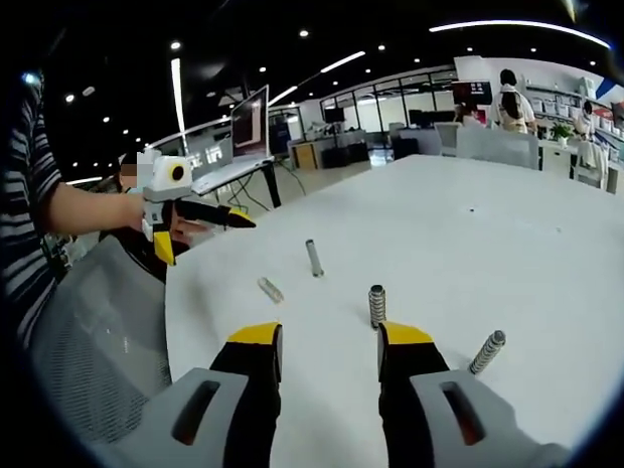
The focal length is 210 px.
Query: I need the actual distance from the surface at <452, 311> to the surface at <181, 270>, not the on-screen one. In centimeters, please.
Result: Roughly 51.7 centimeters.
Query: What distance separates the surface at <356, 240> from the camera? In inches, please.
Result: Close to 14.7 inches.
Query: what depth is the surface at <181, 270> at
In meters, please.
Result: It's roughly 0.427 meters from the lens.
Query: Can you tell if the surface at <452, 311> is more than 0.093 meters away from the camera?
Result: yep
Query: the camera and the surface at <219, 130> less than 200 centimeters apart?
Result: nope
